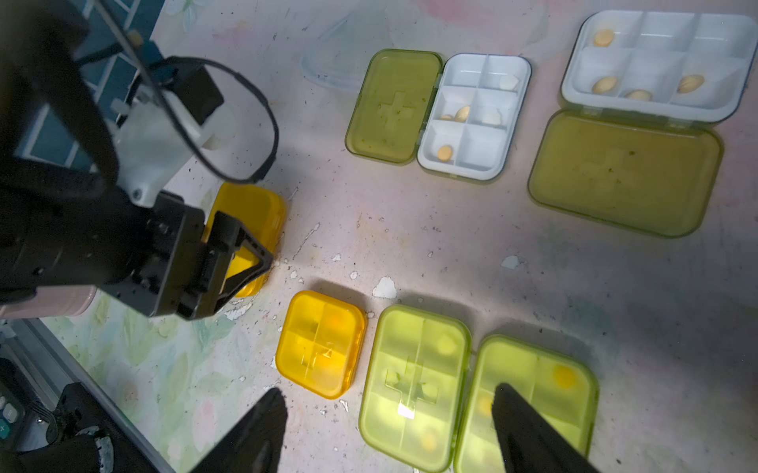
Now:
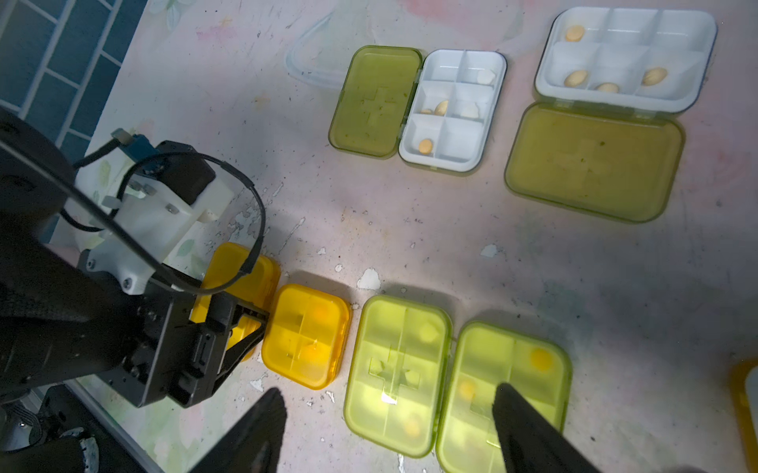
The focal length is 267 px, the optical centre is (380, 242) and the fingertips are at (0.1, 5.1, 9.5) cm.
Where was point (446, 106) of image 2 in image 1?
[467, 112]
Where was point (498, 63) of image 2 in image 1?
[522, 68]
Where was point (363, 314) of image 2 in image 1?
[379, 323]
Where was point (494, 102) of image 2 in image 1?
[518, 109]
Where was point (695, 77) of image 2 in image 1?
[736, 85]
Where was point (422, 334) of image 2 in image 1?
[440, 346]
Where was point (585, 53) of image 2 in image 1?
[615, 58]
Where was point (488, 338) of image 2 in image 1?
[509, 352]
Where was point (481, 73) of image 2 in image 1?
[503, 78]
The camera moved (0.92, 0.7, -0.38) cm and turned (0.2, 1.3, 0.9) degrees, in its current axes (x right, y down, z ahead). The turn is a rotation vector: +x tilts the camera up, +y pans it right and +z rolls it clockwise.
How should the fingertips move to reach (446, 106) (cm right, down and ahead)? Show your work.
Same point in image 1: (467, 112)
Lens distortion: small
Without the rotation = (467, 112) rotated by (-0.2, -1.3, -0.9) degrees = (458, 113)
Disparity in x = 458 - 446 = 12 px
Pixels from centre = 458 - 380 = 78 px
Depth = (focal length · move right - pixels from centre · move ahead) / disparity = (267 · 0.92 - 78 · (-0.38)) / 12 = (245.64 - (-29.64)) / 12 = 275.28 / 12 = 22.9 cm
Right of the camera ≈ 5.7 cm
Down from the camera ≈ -11.0 cm
Offset = (right, down, depth) - fingertips = (5.7, -11.0, 22.9) - (0.1, 5.1, 9.5) = (5.6, -16.1, 13.4) cm
Is that point where the fingertips would close? no
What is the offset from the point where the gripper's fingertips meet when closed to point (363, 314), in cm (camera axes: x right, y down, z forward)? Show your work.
Same point in image 1: (379, 323)
Lens distortion: small
Without the rotation = (379, 323) rotated by (-0.2, -1.3, -0.9) degrees = (374, 324)
Disparity in x = 374 - 363 = 11 px
Pixels from centre = 374 - 380 = -6 px
Depth = (focal length · move right - pixels from centre · move ahead) / disparity = (267 · 0.92 - (-6) · (-0.38)) / 11 = (245.64 - 2.28) / 11 = 243.36 / 11 = 22.1 cm
Right of the camera ≈ -1.4 cm
Down from the camera ≈ 5.6 cm
Offset = (right, down, depth) - fingertips = (-1.4, 5.6, 22.1) - (0.1, 5.1, 9.5) = (-1.5, 0.5, 12.6) cm
Is that point where the fingertips would close? no
